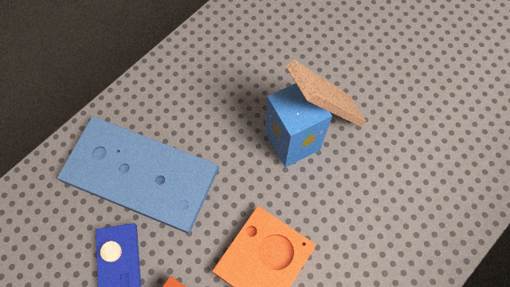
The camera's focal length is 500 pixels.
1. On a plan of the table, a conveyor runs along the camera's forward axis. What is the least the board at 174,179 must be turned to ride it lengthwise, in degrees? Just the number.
68
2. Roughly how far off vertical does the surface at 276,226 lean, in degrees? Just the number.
90
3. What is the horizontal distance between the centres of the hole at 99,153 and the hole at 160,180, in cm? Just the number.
10.1
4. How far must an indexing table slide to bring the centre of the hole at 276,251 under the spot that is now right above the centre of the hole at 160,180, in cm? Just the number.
19.6
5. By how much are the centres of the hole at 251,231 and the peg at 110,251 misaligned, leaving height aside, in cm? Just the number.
19.4
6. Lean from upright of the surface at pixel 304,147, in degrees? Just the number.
0
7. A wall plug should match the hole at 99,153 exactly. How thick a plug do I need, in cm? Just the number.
2.1
